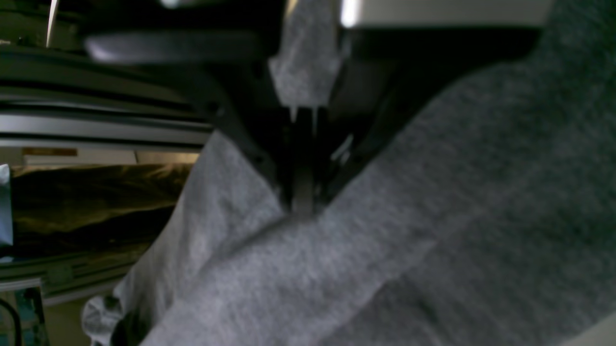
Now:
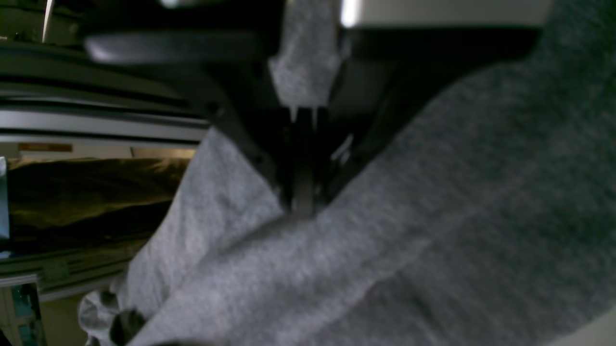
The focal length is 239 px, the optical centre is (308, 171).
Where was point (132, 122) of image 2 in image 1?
[136, 126]
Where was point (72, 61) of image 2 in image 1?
[77, 66]
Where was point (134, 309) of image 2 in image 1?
[137, 315]
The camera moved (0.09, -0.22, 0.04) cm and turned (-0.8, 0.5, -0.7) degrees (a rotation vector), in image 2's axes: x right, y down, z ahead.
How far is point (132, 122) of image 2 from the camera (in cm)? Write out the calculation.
Match in image 1: (136, 126)
Lens distortion: too large to triangulate
Depth ≈ 23.4 cm
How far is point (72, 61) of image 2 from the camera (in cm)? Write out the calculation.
Match in image 1: (77, 66)
Lens distortion: too large to triangulate
Depth ≈ 20.0 cm
